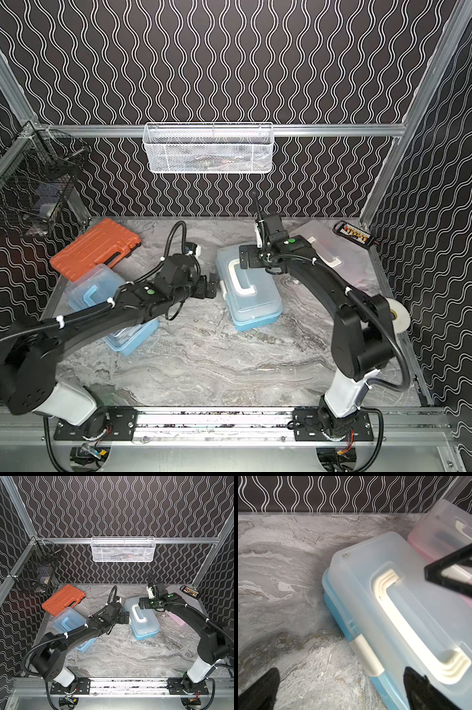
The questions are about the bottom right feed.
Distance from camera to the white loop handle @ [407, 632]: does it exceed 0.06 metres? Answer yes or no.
Yes
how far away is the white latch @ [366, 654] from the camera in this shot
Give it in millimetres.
174 millimetres
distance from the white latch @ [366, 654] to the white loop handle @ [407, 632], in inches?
2 inches
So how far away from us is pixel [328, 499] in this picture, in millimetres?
404 millimetres
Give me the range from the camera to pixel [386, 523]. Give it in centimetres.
48 centimetres
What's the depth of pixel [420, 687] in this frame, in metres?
0.08 metres
